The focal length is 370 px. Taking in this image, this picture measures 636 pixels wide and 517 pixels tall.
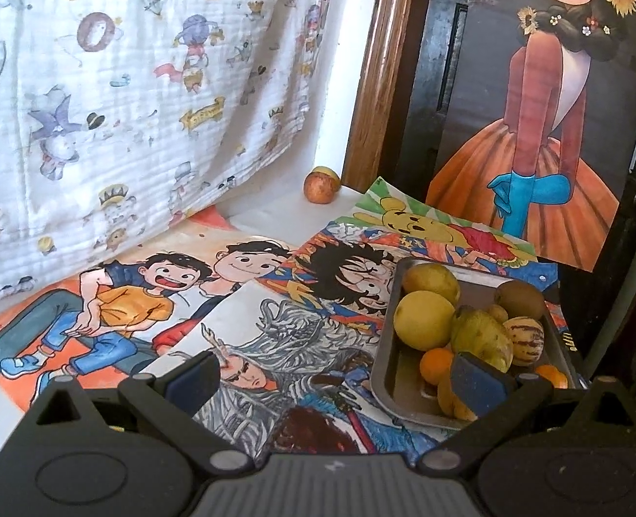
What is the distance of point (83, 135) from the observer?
24.2cm

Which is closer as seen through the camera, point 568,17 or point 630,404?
point 630,404

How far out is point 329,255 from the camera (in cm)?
48.1

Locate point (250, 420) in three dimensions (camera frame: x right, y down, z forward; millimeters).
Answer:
(-44, 103, 214)

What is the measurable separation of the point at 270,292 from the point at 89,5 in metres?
0.316

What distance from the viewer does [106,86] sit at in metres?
0.243

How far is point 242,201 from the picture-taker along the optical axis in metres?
0.573

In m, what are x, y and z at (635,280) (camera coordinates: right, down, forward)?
(0.980, 0.061, 0.798)

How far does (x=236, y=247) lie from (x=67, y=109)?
11.08 inches

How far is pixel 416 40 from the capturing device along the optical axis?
78.5cm

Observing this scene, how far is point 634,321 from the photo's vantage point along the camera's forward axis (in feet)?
2.462

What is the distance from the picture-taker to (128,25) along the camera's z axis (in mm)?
230

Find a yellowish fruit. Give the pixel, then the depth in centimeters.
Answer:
(327, 170), 72.4 centimeters

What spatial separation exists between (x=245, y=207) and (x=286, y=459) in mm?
550

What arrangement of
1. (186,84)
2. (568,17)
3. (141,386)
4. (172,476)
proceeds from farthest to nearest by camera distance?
(568,17) > (186,84) > (141,386) > (172,476)

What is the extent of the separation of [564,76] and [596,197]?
0.362 meters

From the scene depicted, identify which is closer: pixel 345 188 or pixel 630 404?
pixel 630 404

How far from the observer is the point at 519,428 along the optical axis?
0.068 meters
